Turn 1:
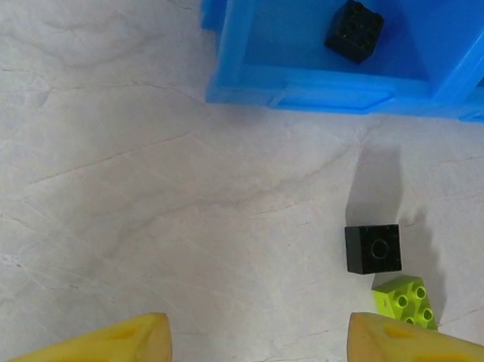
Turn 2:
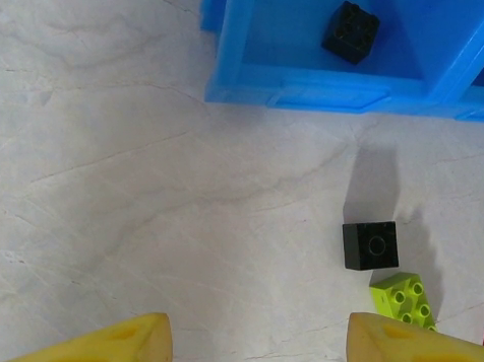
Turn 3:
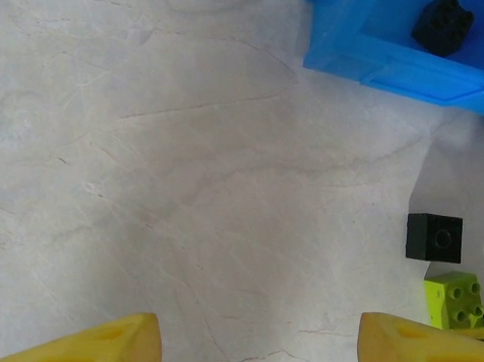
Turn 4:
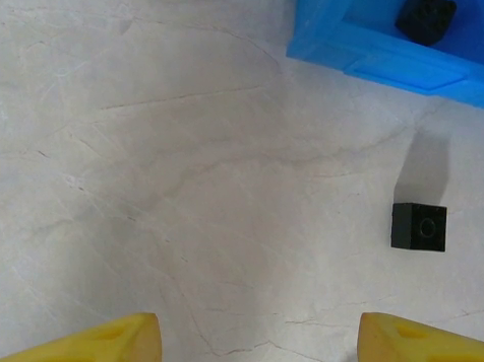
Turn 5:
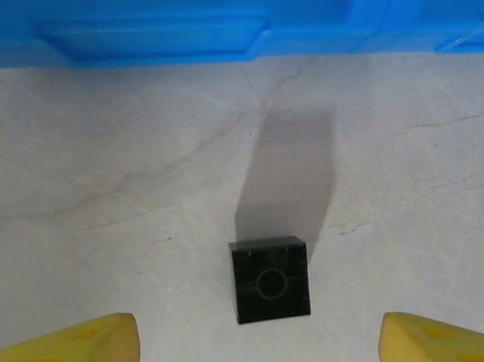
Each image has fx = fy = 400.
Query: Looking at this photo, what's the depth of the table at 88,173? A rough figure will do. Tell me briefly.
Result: The depth is 18 centimetres.
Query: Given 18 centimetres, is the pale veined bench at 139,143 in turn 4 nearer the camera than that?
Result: No.
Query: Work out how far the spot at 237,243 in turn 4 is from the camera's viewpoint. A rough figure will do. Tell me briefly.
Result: 25 centimetres from the camera.
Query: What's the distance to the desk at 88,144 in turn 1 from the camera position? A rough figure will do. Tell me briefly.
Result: The camera is 25 centimetres from the desk at 88,144 in turn 1.
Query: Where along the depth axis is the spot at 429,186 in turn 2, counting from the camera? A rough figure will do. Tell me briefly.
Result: About 32 centimetres.
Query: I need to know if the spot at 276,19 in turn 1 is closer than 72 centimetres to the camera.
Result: Yes.
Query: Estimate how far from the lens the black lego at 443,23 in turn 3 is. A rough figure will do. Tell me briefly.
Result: Roughly 28 centimetres from the viewpoint.
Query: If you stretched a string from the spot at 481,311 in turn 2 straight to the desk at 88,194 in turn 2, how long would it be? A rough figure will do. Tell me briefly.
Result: Roughly 31 centimetres in a straight line.
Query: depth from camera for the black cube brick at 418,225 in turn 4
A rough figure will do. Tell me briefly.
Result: It's 27 centimetres away.
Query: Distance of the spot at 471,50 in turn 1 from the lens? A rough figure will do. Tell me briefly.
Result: It's 23 centimetres away.
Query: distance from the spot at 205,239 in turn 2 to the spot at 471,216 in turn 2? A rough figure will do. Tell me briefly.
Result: Straight line: 22 centimetres.
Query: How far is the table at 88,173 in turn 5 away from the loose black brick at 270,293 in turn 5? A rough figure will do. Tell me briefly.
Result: Roughly 10 centimetres in a straight line.
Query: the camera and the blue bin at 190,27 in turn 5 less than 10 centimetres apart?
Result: No.
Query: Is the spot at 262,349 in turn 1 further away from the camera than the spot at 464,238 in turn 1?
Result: No.
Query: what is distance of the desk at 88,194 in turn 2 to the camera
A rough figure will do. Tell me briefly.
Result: Its depth is about 25 centimetres.
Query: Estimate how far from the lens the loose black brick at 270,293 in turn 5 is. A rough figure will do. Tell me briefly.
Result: The depth is 17 centimetres.
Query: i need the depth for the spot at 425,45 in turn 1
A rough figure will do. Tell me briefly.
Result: 26 centimetres.
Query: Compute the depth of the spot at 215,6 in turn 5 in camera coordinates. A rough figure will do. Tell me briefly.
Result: Roughly 13 centimetres.
